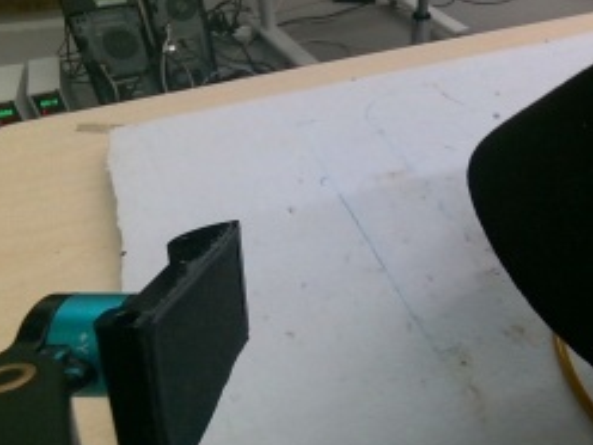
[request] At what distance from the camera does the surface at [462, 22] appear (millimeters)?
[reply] 1954 mm
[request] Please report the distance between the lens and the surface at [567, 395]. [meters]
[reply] 0.218 m
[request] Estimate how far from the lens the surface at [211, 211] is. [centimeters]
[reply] 33.2 cm
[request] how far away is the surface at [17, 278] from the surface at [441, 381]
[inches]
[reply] 9.9 in
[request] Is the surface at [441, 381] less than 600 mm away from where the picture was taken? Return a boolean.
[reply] True
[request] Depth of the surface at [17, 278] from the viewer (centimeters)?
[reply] 33.1 cm
